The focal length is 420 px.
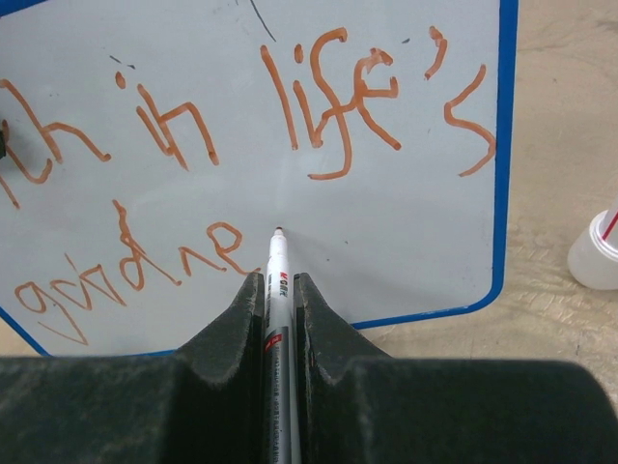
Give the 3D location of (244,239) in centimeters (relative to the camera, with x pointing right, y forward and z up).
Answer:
(-3.3, 21.5, -0.4)

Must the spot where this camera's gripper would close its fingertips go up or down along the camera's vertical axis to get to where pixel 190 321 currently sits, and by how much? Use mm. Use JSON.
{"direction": "down", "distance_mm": 27}

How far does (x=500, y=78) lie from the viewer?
0.544 feet

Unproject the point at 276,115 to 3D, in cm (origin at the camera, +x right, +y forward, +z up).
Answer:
(-1.4, 17.3, 4.8)

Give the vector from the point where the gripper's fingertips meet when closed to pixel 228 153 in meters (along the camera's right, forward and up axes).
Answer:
(-0.025, 0.036, 0.063)

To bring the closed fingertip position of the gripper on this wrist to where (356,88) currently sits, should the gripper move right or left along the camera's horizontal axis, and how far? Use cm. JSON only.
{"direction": "right", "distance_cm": 2.9}

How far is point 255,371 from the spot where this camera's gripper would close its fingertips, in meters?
0.036

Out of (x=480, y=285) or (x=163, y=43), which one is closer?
(x=163, y=43)

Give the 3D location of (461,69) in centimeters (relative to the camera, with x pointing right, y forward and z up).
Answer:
(5.8, 16.4, 6.2)

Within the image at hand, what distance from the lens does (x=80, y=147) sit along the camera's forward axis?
7.09 inches

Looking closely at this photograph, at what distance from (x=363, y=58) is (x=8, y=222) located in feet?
0.625

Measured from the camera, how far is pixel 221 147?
18.2cm

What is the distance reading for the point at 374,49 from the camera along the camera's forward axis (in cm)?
15.8

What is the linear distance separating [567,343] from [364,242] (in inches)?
5.45

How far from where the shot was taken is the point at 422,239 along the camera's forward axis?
0.216 meters

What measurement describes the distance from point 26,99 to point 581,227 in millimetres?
321

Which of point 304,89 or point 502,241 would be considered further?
point 502,241

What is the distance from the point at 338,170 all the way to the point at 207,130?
0.197 ft

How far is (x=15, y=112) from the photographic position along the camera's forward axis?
169 mm

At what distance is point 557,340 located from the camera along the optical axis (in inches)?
9.84

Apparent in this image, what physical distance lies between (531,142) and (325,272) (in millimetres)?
203

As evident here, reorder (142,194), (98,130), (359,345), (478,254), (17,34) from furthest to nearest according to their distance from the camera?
(478,254), (142,194), (98,130), (17,34), (359,345)

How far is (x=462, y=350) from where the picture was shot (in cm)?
25.8

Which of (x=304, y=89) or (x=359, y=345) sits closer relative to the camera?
(x=359, y=345)

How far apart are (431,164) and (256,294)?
102 millimetres

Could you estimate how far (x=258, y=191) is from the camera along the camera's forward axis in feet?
0.646

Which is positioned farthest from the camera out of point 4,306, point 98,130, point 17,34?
point 4,306
